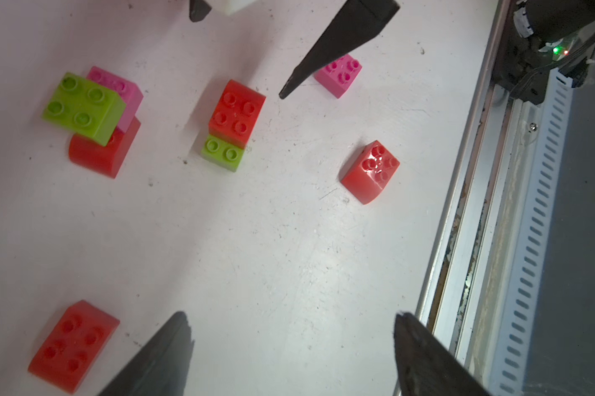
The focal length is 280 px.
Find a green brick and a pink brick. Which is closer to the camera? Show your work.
Green brick: pixel (85, 108), depth ≈ 17.3 cm
Pink brick: pixel (130, 94), depth ≈ 19.9 cm
Comparison: 17.3 < 19.9
Closer to the camera: green brick
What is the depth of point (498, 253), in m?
0.294
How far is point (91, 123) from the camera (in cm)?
17.0
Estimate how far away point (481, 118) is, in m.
0.322
